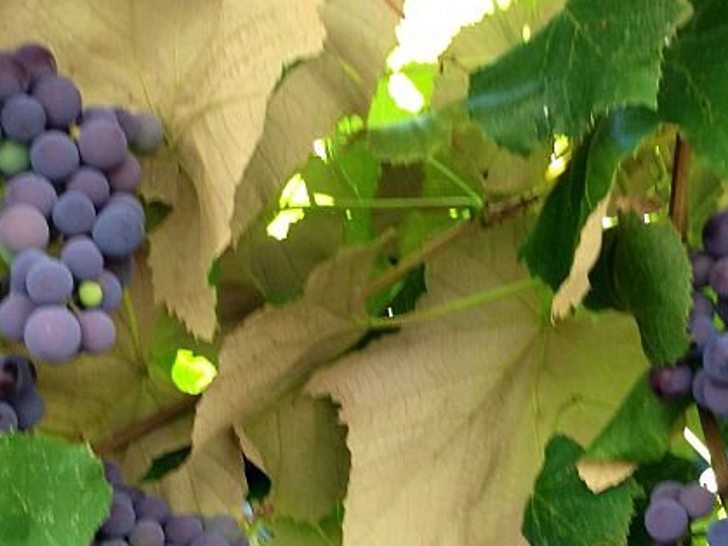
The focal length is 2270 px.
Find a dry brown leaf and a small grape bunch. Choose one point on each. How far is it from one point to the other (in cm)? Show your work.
Dry brown leaf: at (176, 80), depth ≈ 72.6 cm
Small grape bunch: at (54, 197), depth ≈ 68.3 cm
Gap across the image ≈ 5.4 cm
Depth gap = 72.6 − 68.3 = 4.3 cm
Distance = √(gap across the image² + depth gap²) = √(5.4² + 4.3²) = 6.9 cm
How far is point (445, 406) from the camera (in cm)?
82.1
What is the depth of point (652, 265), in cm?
72.6
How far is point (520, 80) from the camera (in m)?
0.727
